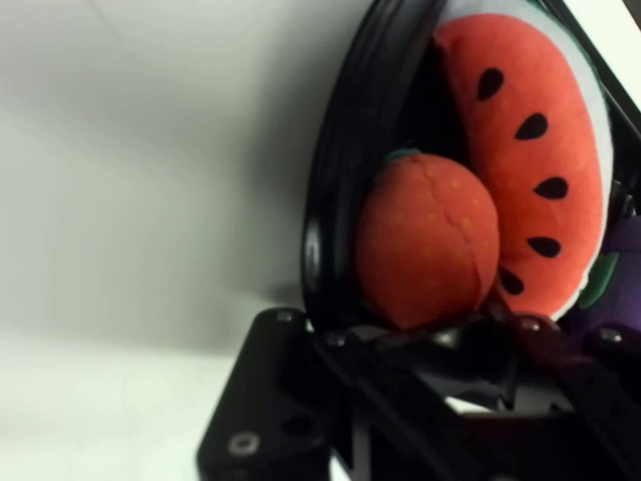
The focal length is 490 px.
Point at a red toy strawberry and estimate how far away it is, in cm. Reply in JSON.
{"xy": [426, 233], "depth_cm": 13.3}
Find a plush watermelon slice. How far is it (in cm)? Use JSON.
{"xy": [550, 153], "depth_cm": 14.9}
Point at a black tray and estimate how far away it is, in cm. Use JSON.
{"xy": [358, 121], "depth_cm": 13.5}
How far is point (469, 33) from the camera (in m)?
0.15
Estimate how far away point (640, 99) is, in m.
0.28
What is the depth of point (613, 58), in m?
0.26
